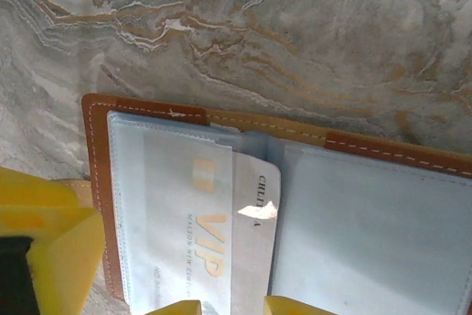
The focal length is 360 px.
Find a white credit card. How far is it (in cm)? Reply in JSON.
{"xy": [257, 177], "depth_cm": 11.2}
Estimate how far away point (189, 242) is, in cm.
13.4
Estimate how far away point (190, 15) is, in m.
0.118
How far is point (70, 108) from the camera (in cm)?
15.8
